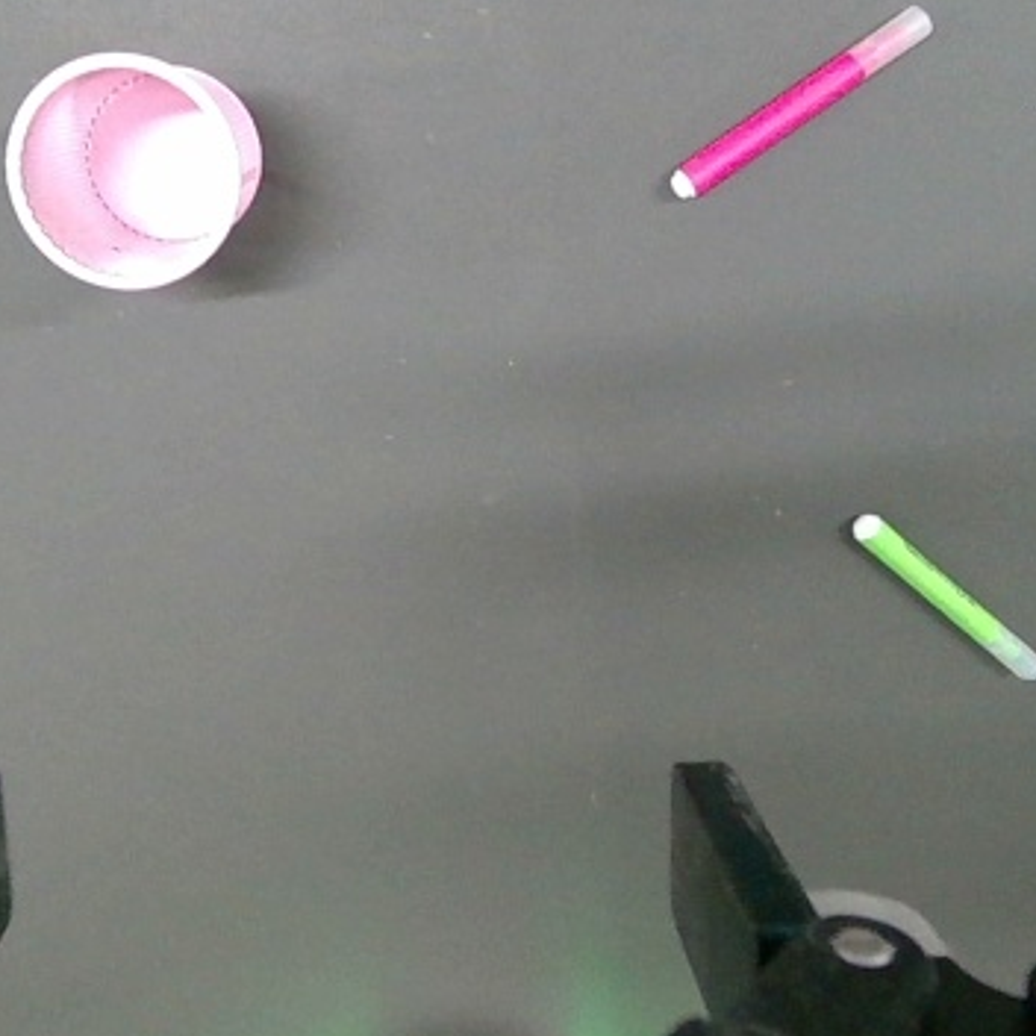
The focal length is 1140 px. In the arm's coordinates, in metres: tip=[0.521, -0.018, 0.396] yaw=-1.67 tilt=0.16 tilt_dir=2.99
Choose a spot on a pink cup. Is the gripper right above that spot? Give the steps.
Pink cup: at (133, 154)
Where the gripper would land: (400, 335)
Gap right in the picture ≈ -0.121 m
Gap up in the picture ≈ 0.088 m
Picture right, in the arm's axes = (cos(yaw), sin(yaw)) = (cos(-1.67), sin(-1.67)) = (-0.099, -0.995)
Picture up, in the arm's axes = (-sin(yaw), cos(yaw)) = (0.995, -0.099)
Move = gap right × picture right + gap up × picture up = -0.121 × (-0.099, -0.995) + 0.088 × (0.995, -0.099) = (0.100, 0.112) m
New position = tip + move = (0.521, -0.018) + (0.100, 0.112) = (0.621, 0.094) m
Length of the move = √(0.100² + 0.112²) = 0.150 m
Lined up (within 0.02 m)? 0.150 ≥ 0.02, so no
